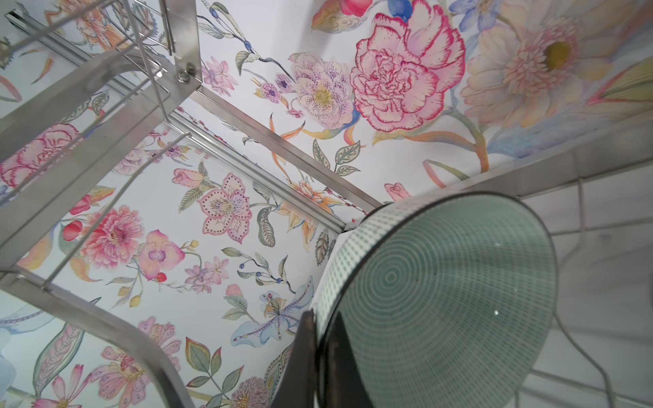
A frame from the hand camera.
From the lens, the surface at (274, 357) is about 22 in away.
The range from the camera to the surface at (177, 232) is 22 in.
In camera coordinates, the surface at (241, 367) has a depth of 21 in.
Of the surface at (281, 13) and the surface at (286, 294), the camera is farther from the surface at (286, 294).
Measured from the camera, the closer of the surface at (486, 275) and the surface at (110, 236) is the surface at (486, 275).
